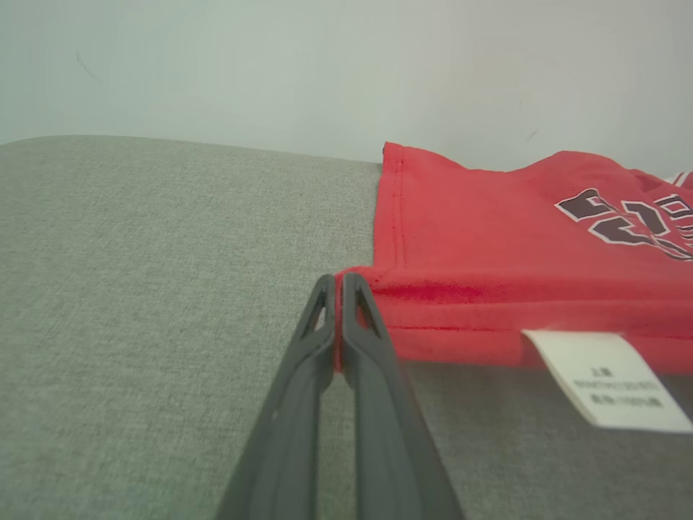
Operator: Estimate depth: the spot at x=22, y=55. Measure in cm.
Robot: Looking through the camera, the spot at x=22, y=55 is about 41.7 cm away.
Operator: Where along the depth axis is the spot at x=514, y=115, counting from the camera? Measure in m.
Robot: The spot at x=514, y=115 lies at roughly 0.483 m from the camera.
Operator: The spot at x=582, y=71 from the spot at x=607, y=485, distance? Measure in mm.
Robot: Measured point to point, the spot at x=582, y=71 and the spot at x=607, y=485 are 501 mm apart.
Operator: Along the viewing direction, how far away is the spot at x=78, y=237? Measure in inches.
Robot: The spot at x=78, y=237 is at a depth of 7.4 in.
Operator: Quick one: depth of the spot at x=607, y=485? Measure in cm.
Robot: Along the camera's viewing axis, the spot at x=607, y=485 is 12.1 cm out.
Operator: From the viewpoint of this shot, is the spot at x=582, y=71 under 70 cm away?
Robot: Yes.
